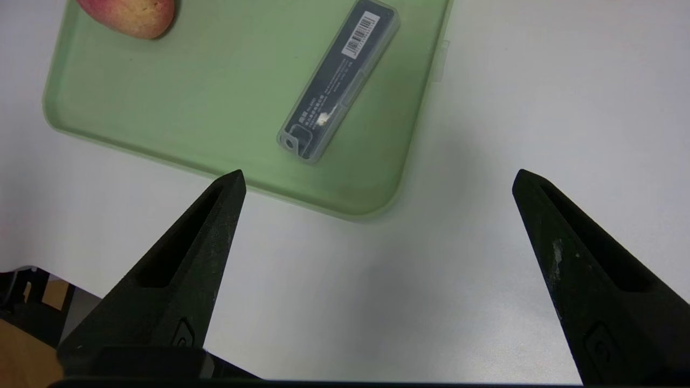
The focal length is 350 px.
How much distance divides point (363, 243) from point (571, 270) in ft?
0.589

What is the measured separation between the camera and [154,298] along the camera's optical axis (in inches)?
2.78

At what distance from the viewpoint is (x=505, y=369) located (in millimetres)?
221

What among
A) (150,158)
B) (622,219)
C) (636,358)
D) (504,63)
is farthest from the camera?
(150,158)

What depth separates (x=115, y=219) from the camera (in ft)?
1.083

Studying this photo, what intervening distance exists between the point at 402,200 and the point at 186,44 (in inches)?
9.54

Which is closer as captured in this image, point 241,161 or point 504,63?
point 504,63

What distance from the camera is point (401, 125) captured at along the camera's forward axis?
25.1cm

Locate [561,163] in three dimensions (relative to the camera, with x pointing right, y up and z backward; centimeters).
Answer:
(13.5, 2.1, -22.0)

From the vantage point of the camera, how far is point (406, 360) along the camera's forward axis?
0.240 meters

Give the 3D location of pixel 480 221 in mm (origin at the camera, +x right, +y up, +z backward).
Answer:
(88, -17, -232)

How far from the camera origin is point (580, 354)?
0.078m

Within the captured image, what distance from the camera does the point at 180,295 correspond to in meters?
0.074

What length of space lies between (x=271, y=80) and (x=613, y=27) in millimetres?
239

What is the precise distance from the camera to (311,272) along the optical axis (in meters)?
0.266

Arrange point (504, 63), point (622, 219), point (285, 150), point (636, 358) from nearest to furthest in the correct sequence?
point (636, 358)
point (622, 219)
point (504, 63)
point (285, 150)

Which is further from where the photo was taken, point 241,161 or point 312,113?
point 241,161

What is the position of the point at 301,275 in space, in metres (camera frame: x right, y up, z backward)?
(-0.035, -0.061, -0.268)

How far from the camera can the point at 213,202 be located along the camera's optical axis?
10.1 cm

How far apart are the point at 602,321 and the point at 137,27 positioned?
36.3 centimetres

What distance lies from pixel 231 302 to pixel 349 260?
108 mm

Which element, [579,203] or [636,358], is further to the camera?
[579,203]

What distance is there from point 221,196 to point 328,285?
0.570 feet
